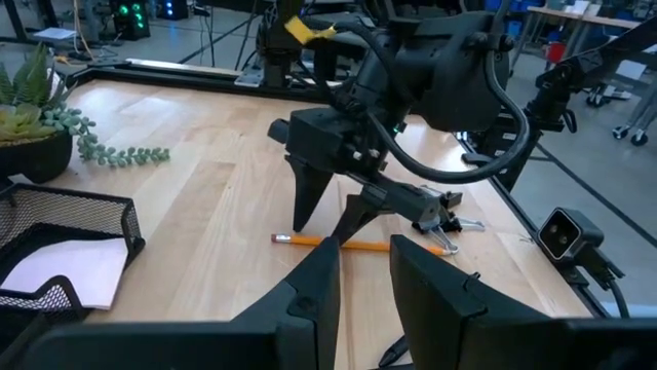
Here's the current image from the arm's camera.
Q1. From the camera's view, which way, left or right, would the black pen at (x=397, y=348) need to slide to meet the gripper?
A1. Left

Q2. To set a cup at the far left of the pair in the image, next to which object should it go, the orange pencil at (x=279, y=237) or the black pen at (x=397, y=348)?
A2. The orange pencil

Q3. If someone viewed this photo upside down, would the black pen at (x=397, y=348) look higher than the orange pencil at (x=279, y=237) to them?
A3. Yes

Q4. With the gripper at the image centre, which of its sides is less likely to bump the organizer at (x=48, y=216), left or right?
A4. Right

